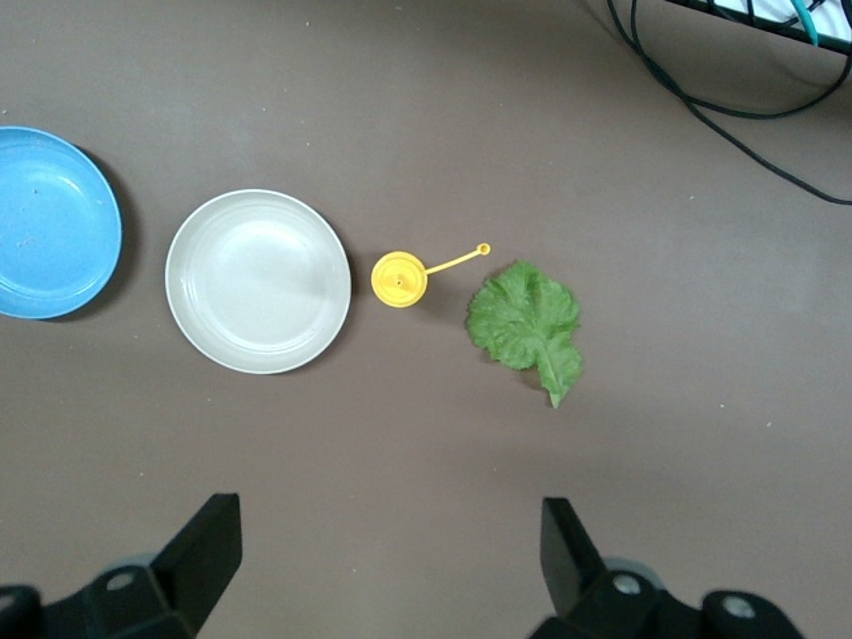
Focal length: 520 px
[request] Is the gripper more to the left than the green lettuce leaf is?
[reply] yes
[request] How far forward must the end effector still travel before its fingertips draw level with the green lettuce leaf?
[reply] Around 0.419 meters to go.
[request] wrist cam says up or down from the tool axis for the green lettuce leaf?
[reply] The gripper should go up.
